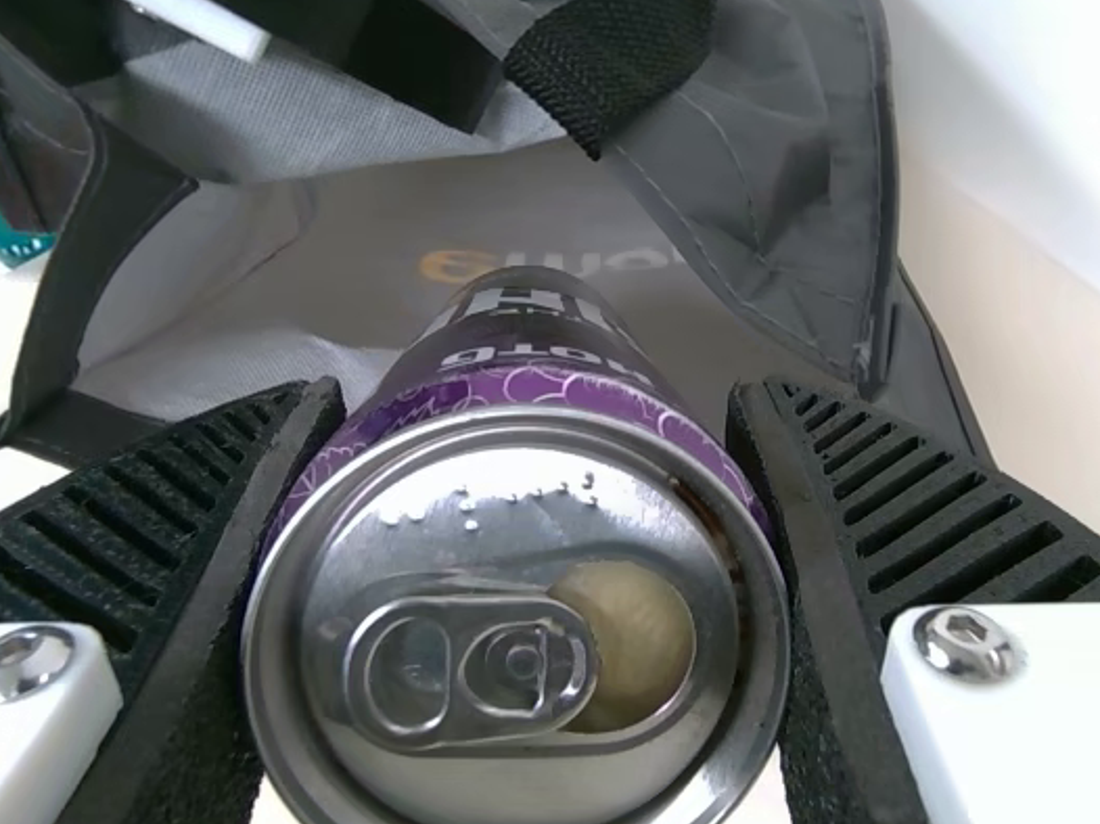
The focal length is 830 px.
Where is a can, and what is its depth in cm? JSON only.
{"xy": [513, 632], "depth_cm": 7.8}
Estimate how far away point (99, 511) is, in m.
0.085
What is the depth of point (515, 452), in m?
0.082
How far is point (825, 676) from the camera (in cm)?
6.8
